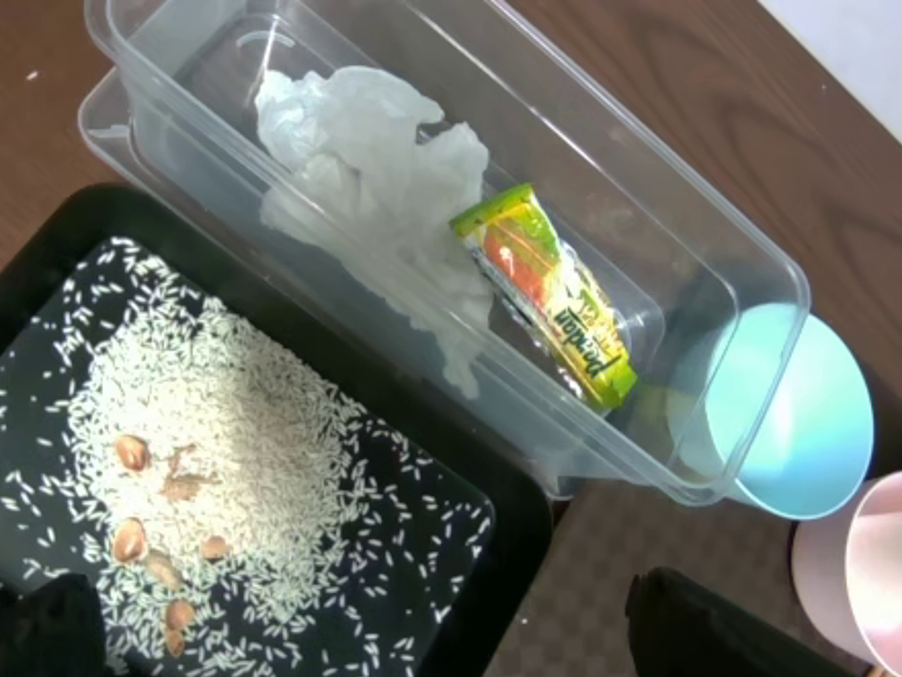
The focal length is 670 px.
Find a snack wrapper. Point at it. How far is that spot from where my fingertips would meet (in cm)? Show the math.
Where the fingertips would meet: pixel (355, 606), depth ≈ 9.5 cm
Snack wrapper: pixel (546, 284), depth ≈ 36.2 cm
Ahead = object depth - fingertip depth = 36.2 - 9.5 = 26.7 cm
Right of the fingertips ≈ 10.1 cm
Down from the fingertips ≈ -8.1 cm
Straight-line distance = √(ahead² + right² + down²) = √(26.7² + 10.1² + (-8.1)²) = 29.7 cm
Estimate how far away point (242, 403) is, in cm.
32.5
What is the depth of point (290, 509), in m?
0.323
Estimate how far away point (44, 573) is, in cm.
28.8
